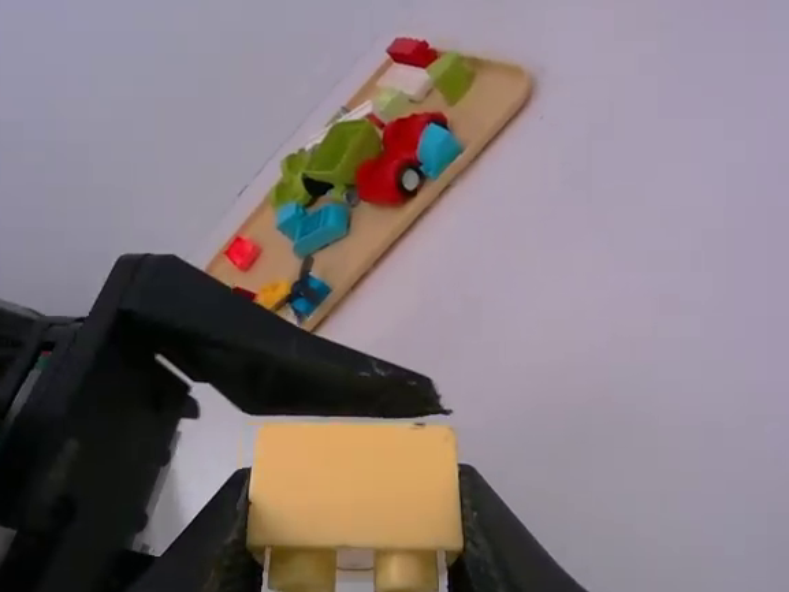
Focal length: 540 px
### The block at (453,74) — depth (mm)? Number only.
489

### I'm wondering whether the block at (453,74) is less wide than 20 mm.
no

